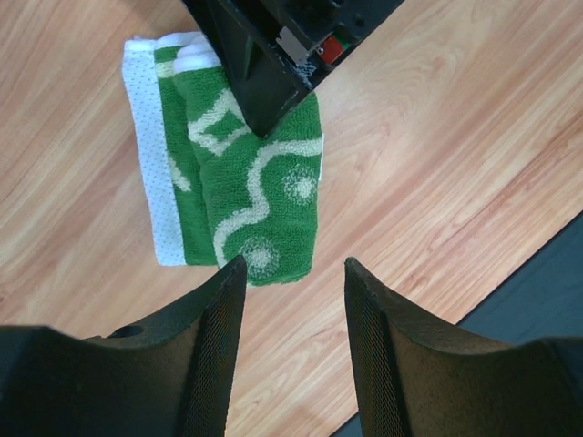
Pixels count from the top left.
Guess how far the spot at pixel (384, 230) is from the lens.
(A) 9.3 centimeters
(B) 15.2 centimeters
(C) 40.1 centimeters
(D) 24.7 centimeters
(D) 24.7 centimeters
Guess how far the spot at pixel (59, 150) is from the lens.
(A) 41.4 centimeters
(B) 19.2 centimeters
(B) 19.2 centimeters
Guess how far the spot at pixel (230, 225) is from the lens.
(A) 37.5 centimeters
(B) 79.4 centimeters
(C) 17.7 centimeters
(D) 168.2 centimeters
(C) 17.7 centimeters
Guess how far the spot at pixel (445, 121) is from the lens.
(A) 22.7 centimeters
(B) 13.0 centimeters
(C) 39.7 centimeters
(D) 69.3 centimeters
(A) 22.7 centimeters
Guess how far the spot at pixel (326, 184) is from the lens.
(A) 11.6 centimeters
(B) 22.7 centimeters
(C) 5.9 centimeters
(B) 22.7 centimeters
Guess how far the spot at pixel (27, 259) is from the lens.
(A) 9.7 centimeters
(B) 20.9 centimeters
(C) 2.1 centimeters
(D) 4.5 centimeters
(B) 20.9 centimeters
